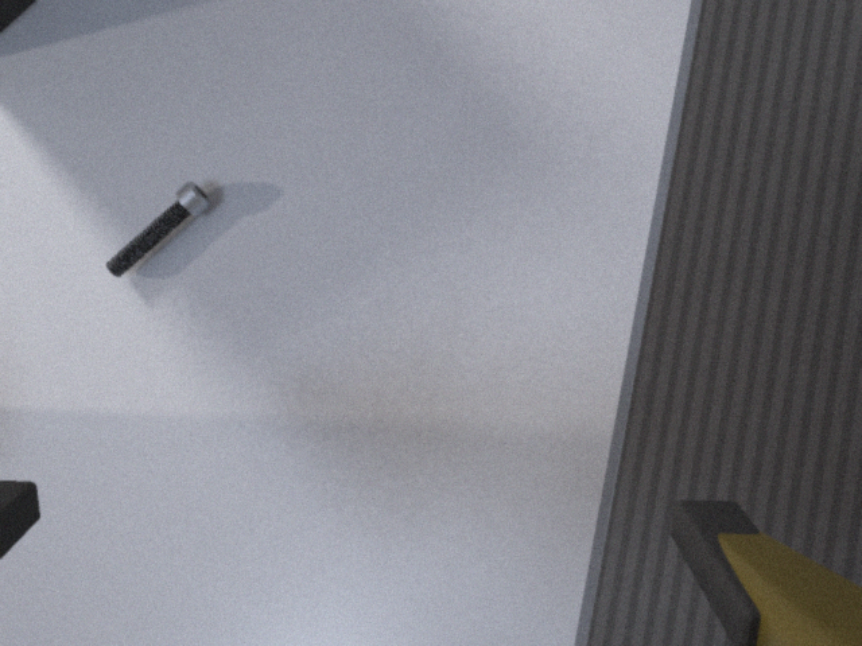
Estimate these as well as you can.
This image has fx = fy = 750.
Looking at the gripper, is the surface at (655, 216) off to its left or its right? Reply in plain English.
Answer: For alignment with the surface at (655, 216), the direction of travel is right.
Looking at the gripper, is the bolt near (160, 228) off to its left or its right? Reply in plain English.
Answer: For alignment with the bolt near (160, 228), the direction of travel is left.
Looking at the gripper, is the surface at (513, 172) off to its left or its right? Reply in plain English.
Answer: For alignment with the surface at (513, 172), the direction of travel is right.
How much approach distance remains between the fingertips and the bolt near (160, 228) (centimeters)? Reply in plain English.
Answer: In the gripper's forward direction, the gap from the tips to the bolt near (160, 228) measures 7.3cm.
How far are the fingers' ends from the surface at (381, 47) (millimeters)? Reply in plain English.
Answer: The gap between the jaw tips and the surface at (381, 47) is about 114mm.
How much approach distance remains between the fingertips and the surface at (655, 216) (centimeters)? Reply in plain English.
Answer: In the pointing direction, the distance still to close between the jaws and the surface at (655, 216) is 5.0cm.
